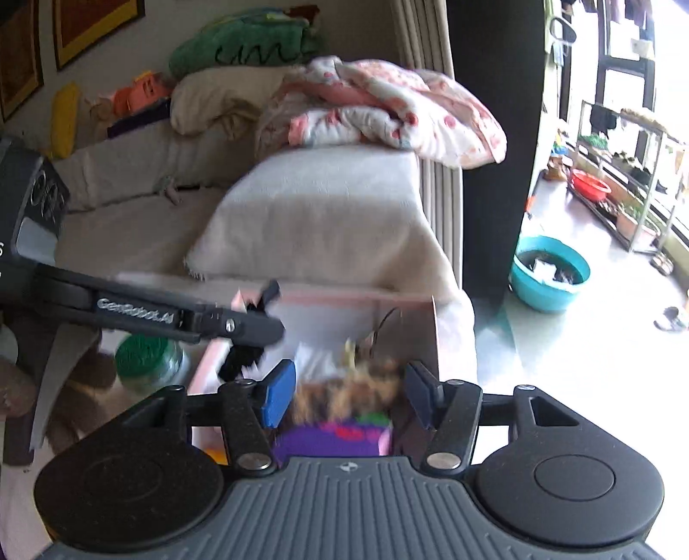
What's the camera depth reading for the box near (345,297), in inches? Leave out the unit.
12.1
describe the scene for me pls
The view is over a black gripper in a lived-in room, with a pink-edged box of mixed items just beyond the jaws. Behind it is a sofa with covers and a patterned blanket piled up. On the right, a bright tiled area has a teal basin and a metal rack.
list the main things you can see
I can see a gripper, a pink-edged box with assorted items, a jar with a green lid, a sofa, a patterned blanket, a teal basin, a red basin and a metal rack.
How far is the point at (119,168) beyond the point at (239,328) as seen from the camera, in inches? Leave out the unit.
31.5
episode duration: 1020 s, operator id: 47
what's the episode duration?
The episode duration is 1020 s.
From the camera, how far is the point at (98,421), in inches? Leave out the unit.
9.7
